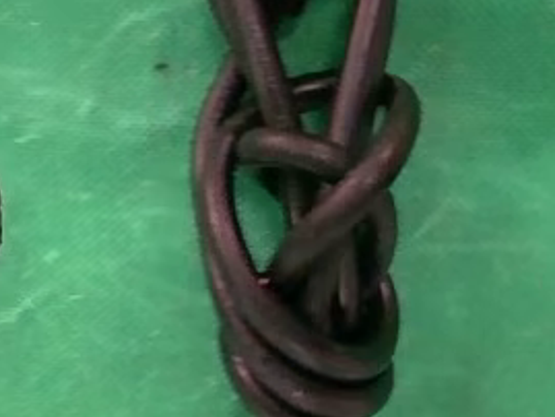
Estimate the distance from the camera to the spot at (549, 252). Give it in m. 0.206 metres.
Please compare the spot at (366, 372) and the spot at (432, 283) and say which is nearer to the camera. The spot at (366, 372).
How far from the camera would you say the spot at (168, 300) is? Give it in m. 0.207 metres.
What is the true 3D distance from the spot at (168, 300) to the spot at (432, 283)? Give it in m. 0.060 metres.
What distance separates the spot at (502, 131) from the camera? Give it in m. 0.195 metres.
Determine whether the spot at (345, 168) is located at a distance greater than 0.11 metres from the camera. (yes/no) Yes.
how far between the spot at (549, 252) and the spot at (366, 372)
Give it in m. 0.062 metres.
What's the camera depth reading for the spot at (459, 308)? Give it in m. 0.210 metres.
